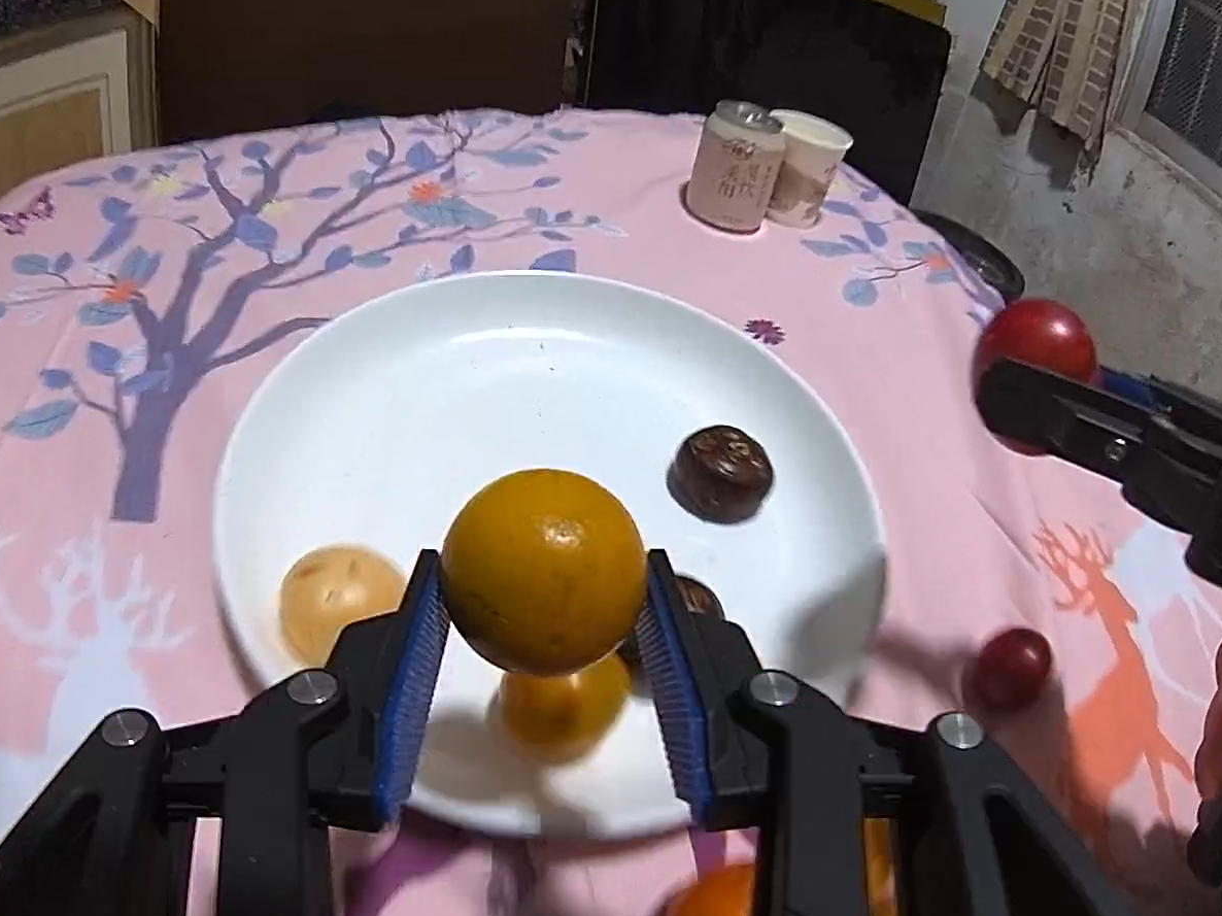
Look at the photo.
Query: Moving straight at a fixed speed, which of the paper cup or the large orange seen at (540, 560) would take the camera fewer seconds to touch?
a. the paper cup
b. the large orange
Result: b
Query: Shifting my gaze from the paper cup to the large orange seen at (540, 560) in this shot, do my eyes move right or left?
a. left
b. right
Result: a
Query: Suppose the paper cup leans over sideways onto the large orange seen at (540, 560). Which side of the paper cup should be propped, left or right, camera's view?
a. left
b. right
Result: a
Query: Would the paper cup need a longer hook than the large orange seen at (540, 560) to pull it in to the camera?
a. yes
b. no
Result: a
